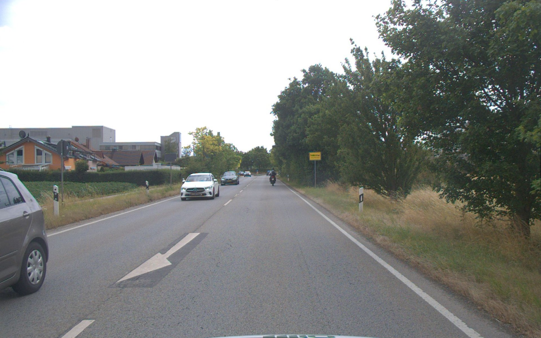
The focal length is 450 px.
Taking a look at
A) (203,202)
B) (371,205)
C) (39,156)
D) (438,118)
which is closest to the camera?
(438,118)

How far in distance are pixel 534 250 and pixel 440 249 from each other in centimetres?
188

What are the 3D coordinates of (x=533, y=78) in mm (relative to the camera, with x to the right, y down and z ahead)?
(4944, -1603, 8708)

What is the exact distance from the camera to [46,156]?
202ft

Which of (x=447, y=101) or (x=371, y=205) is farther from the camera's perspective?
(x=371, y=205)

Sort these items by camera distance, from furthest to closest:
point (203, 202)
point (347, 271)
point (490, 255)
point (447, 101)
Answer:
1. point (203, 202)
2. point (447, 101)
3. point (490, 255)
4. point (347, 271)

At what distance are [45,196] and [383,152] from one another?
1619 centimetres

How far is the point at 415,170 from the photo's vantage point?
19.8 meters

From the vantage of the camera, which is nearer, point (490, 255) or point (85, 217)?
point (490, 255)

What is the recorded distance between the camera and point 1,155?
5627 centimetres

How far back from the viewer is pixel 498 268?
255 inches

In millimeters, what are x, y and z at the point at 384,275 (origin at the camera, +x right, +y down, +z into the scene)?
(1602, 1516, 6636)

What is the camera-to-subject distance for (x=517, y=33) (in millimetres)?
6010

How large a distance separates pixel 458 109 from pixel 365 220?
14.0 feet

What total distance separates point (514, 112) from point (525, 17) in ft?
11.5

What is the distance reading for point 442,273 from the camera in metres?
6.39

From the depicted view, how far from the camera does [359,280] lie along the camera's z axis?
6.34m

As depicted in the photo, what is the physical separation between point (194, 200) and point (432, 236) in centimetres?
1595

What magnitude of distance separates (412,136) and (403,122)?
54 cm

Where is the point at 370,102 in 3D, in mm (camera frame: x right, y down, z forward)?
(3755, -2399, 17819)

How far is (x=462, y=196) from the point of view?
10.3 metres

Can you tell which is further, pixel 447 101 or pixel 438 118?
pixel 438 118

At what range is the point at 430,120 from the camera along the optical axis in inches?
437
